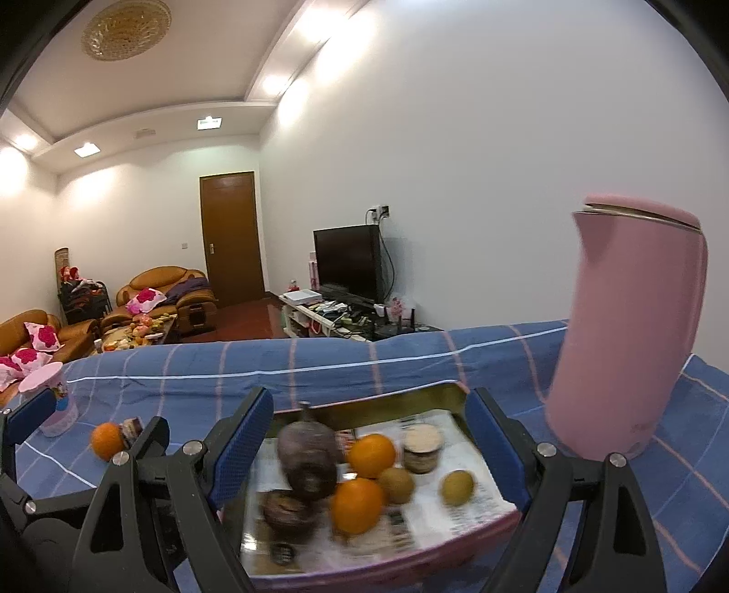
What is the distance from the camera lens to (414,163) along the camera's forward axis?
1.309m

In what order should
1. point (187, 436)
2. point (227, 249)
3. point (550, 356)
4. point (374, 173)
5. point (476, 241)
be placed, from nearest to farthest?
point (187, 436) → point (550, 356) → point (476, 241) → point (374, 173) → point (227, 249)

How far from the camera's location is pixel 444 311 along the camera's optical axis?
4.507ft

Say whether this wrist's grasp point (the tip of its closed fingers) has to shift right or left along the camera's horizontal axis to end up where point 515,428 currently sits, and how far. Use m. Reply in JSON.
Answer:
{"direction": "right", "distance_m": 0.050}

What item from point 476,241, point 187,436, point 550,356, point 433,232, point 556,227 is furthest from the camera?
point 433,232

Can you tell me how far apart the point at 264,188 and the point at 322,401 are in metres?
4.274

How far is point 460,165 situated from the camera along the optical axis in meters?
1.084

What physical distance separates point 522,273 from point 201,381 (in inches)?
42.75

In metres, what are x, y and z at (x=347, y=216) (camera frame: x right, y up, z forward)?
(-0.146, 0.715, 1.963)

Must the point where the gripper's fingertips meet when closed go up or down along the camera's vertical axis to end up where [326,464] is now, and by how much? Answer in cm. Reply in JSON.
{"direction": "down", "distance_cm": 6.1}

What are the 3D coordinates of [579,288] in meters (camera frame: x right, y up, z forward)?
(0.182, 0.022, 0.190)

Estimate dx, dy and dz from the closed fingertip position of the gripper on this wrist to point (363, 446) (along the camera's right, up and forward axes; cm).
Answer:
(-0.4, -6.3, 6.6)

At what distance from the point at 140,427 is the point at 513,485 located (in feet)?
1.070

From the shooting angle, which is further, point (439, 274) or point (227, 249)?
point (227, 249)

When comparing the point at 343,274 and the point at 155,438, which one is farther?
the point at 343,274

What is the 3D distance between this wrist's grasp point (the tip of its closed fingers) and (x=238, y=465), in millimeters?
70

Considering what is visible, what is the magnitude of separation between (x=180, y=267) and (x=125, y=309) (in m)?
1.101

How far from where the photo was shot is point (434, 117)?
3.621 ft

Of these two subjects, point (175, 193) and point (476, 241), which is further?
point (175, 193)

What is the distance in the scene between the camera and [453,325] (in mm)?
1342

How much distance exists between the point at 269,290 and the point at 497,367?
446.1cm

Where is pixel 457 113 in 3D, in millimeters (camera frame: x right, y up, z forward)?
(413, 918, 992)

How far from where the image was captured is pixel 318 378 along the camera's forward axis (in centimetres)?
28.6

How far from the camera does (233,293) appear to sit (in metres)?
4.025

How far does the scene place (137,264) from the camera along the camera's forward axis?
9.838ft

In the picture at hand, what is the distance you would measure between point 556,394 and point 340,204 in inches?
80.84

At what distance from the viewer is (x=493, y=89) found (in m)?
0.799
